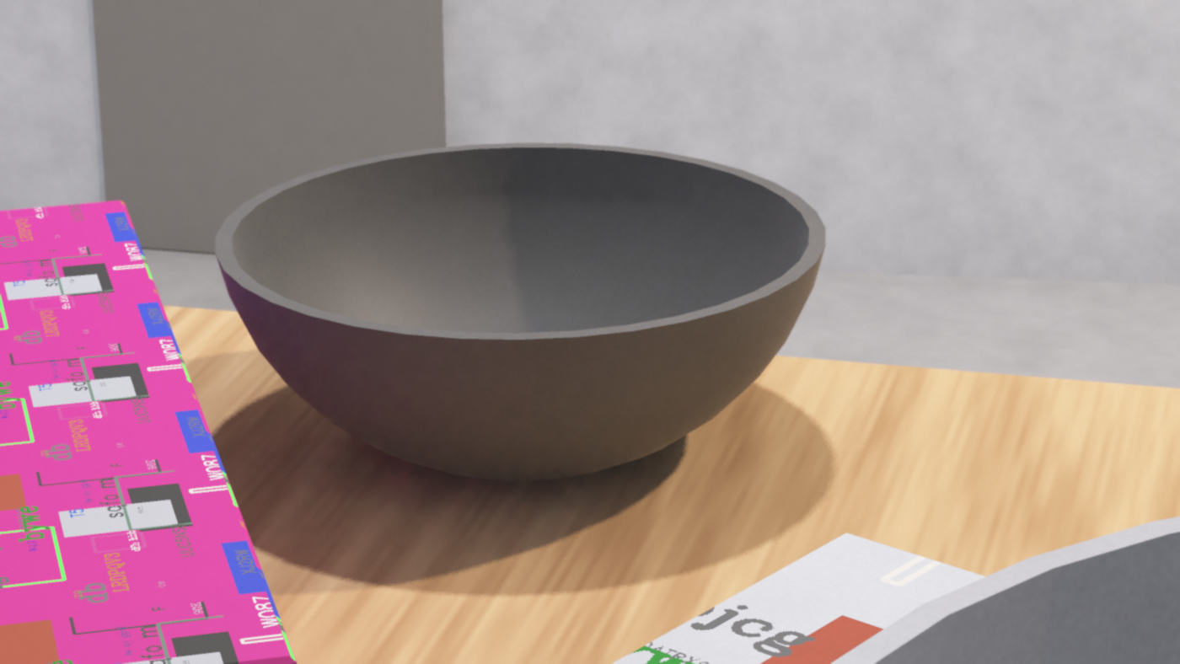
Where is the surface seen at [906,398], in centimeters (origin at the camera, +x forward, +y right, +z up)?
(57.6, 6.0, -1.3)

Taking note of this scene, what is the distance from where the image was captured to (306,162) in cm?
296.5

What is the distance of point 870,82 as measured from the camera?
289.4 centimetres

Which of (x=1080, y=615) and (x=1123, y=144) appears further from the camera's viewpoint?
(x=1123, y=144)

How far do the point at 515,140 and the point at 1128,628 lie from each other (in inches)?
105.75

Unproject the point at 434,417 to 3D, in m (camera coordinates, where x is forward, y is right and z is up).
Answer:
(0.513, -0.026, -0.014)

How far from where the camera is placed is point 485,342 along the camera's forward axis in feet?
1.638

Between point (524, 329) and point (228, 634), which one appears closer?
point (228, 634)

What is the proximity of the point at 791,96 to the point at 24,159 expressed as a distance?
2.517ft

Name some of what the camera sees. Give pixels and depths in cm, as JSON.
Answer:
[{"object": "bowl", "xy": [521, 275], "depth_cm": 59.7}]

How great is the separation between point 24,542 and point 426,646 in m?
0.074

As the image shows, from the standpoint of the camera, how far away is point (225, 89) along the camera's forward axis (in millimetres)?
2960

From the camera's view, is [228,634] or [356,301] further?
[356,301]

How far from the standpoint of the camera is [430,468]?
0.547 m

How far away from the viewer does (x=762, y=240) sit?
22.54 inches

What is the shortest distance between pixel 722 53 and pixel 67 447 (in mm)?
2463

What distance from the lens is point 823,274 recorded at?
2.959 m

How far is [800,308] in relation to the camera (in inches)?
21.06
